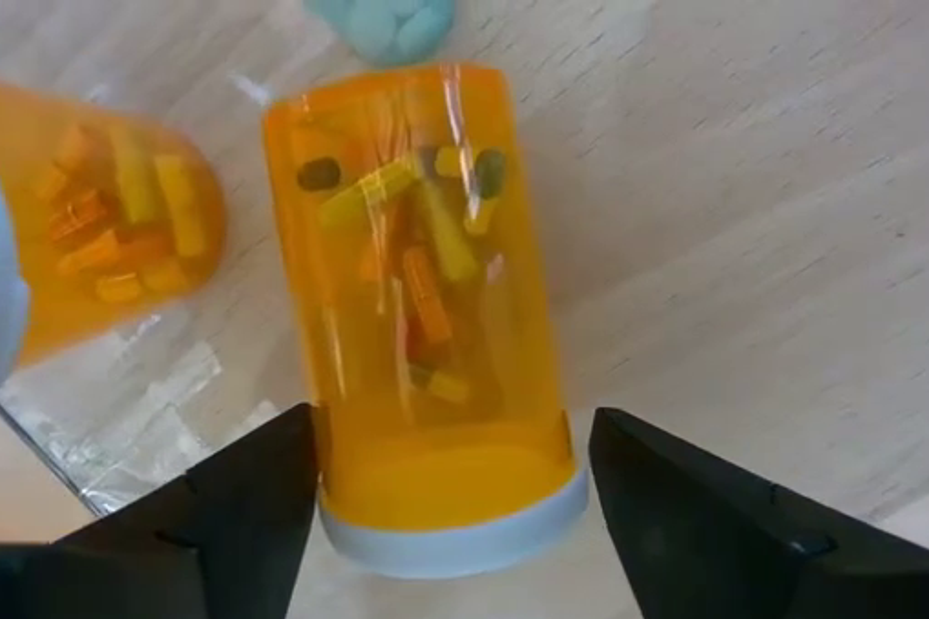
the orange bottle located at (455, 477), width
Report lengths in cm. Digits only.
4

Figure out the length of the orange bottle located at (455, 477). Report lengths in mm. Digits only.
76

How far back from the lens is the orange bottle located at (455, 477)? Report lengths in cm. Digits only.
9

